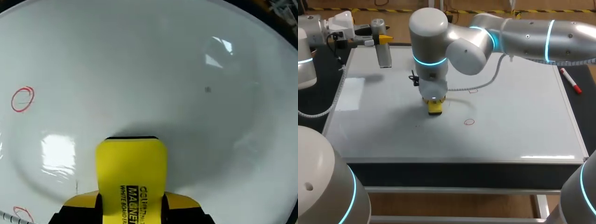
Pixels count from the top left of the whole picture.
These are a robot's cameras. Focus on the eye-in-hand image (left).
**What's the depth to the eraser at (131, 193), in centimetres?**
approximately 8.4 cm

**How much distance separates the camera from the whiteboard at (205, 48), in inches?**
approximately 5.3 in

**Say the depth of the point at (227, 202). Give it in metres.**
approximately 0.133 m

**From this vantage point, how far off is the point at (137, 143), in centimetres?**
approximately 8.9 cm

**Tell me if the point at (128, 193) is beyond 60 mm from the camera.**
yes

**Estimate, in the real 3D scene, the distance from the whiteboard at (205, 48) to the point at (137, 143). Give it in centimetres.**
approximately 11.7 cm

